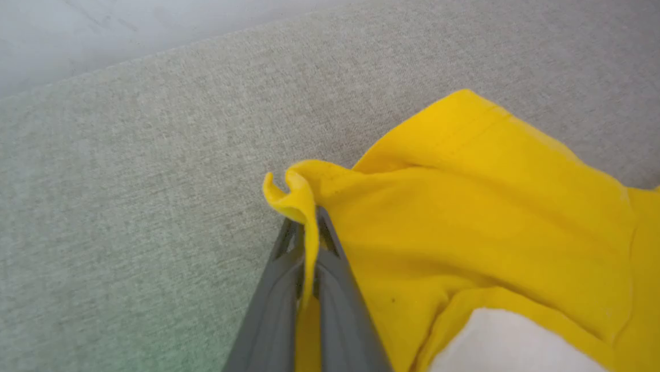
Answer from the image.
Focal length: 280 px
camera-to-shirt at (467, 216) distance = 11.1 centimeters
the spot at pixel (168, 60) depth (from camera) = 14.0 centimeters
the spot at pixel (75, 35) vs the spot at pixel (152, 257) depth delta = 9.8 centimeters
